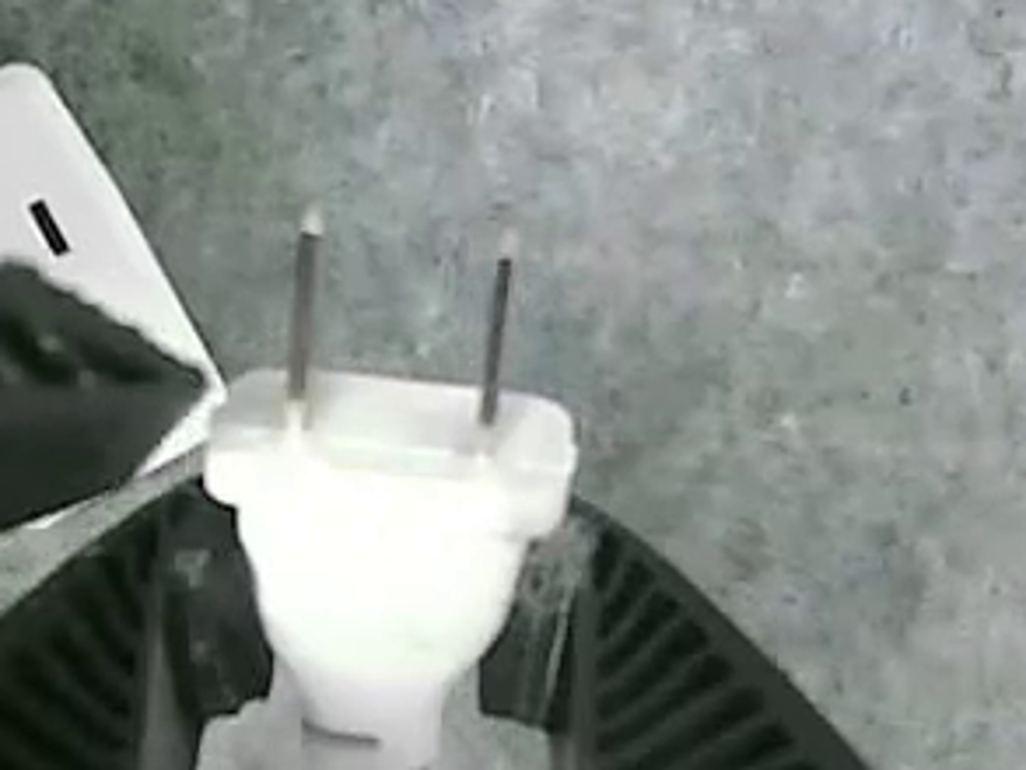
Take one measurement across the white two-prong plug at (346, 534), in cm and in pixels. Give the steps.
True size ≈ 2.3 cm
Opposite edges: (209, 478), (510, 602)
Size in the image = √((510 − 209)² + (602 − 478)²) = 326 px
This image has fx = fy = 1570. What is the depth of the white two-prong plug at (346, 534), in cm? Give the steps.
Distance = focal length × true size / size in the image = 1570 × 2.3 / 326 = 11.1 cm
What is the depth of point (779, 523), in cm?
23.7
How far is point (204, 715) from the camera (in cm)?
10.8
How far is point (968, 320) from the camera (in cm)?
24.0
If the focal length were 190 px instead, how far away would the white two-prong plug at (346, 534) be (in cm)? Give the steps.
Distance = focal length × true size / size in the image = 190 × 2.3 / 326 = 1.3 cm
